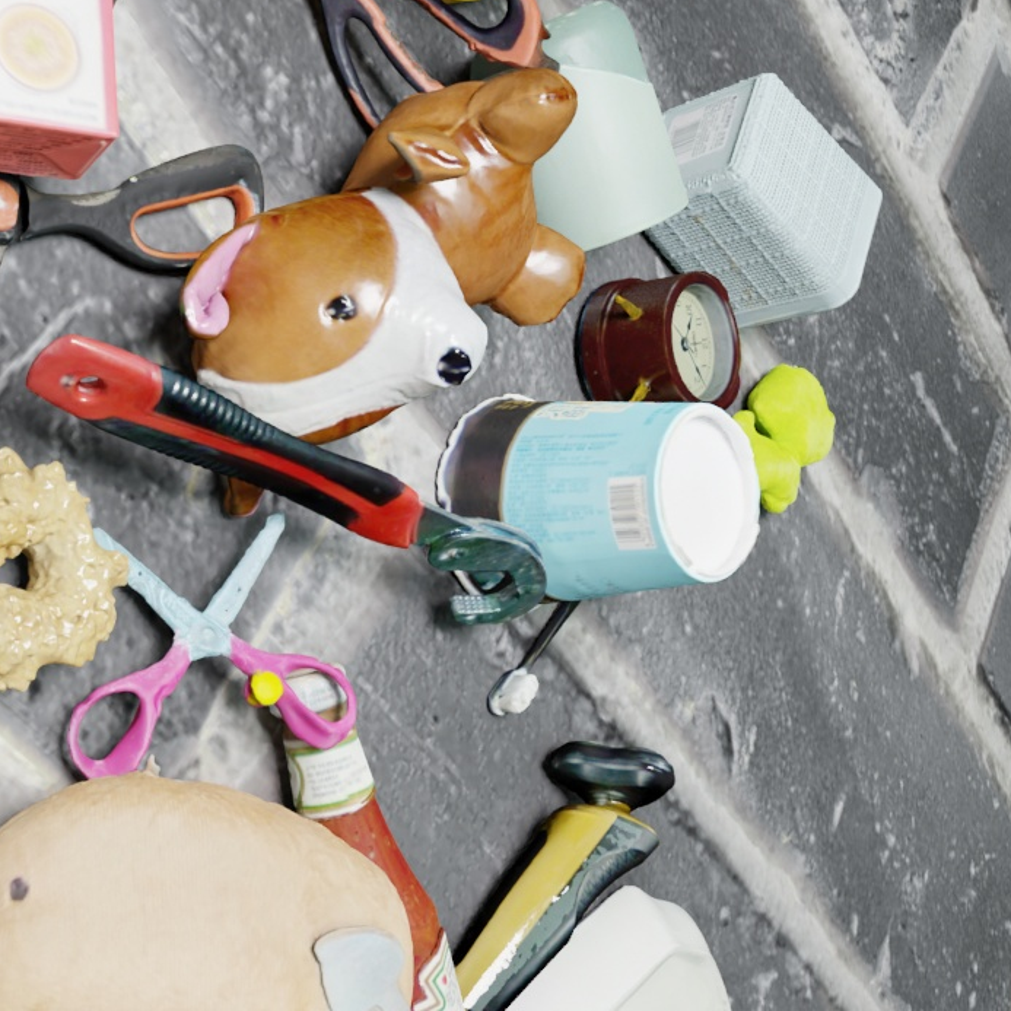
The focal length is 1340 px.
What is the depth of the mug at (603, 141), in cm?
65.6
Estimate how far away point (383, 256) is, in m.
0.48
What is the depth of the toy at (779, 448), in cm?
81.7
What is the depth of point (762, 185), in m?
0.71
